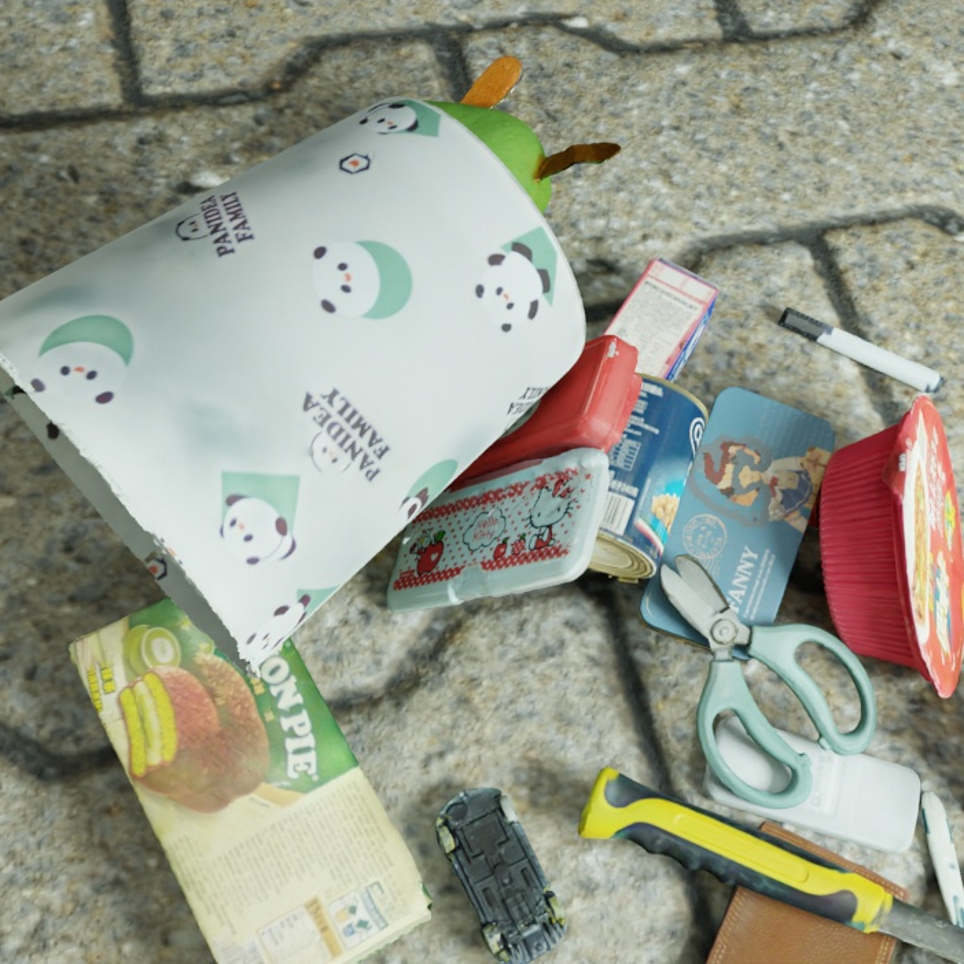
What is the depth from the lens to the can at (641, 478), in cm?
78.5
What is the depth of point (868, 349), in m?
0.941
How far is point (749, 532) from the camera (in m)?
0.799
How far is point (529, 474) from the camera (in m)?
0.757
